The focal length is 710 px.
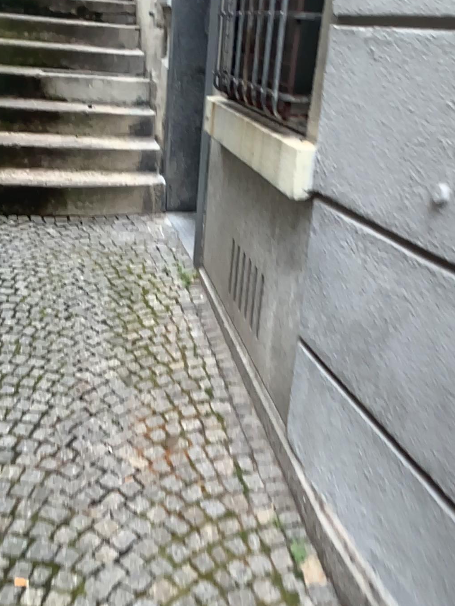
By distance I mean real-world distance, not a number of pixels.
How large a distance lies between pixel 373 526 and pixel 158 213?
2.91 m

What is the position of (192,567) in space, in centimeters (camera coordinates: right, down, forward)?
(-8, 62, 172)

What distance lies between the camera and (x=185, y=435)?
2.17 metres

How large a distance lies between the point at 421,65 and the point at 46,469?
1.41 m

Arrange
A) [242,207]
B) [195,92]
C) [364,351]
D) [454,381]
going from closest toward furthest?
[454,381], [364,351], [242,207], [195,92]

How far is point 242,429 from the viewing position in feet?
7.25

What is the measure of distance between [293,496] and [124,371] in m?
0.81

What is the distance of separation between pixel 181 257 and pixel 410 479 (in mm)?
2219

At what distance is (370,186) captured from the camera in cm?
151

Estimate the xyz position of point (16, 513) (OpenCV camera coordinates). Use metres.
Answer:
(-0.53, 0.53, 1.82)

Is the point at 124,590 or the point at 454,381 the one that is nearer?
the point at 454,381

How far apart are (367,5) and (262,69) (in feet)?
2.13

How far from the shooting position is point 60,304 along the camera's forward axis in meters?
2.91

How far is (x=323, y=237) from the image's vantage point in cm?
175

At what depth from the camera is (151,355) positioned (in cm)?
261

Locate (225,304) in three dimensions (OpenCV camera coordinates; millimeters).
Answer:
(-7, 5, 2728)

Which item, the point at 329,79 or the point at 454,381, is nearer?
the point at 454,381

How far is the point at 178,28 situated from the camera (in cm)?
410

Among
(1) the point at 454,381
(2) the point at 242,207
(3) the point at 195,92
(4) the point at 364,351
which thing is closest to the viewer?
(1) the point at 454,381

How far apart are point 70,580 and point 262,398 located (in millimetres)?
833

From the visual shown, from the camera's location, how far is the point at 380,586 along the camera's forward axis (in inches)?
59.8

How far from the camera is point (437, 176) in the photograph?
50.5 inches
